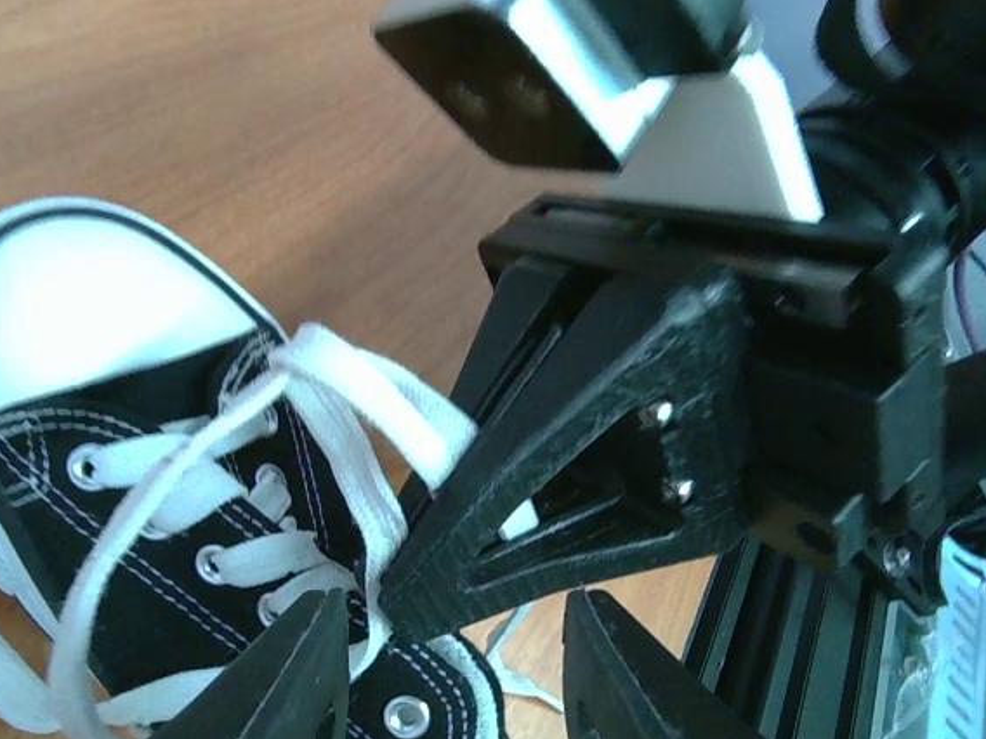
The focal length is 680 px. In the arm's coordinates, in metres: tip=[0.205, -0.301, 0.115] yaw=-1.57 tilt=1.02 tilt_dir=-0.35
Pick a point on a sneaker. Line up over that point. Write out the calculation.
Sneaker: pixel (160, 467)
Spot straight below the gripper: (256, 686)
Offset right in the picture: about -0.041 m
Offset up in the picture: about 0.028 m
Picture right, in the arm's axes = (cos(yaw), sin(yaw)) = (cos(-1.57), sin(-1.57)) = (0.001, -1.000)
Picture up, in the arm's axes = (-sin(yaw), cos(yaw)) = (1.000, 0.001)
Move = offset right * picture right + offset up * picture up = -0.041 * (0.001, -1.000) + 0.028 * (1.000, 0.001) = (0.028, 0.041) m
New position = tip + move = (0.205, -0.301) + (0.028, 0.041) = (0.233, -0.260) m
Length of the move = sqrt(0.028^2 + 0.041^2) = 0.050 m
Already lined up (within 0.02 m)? 0.050 >= 0.02, so no
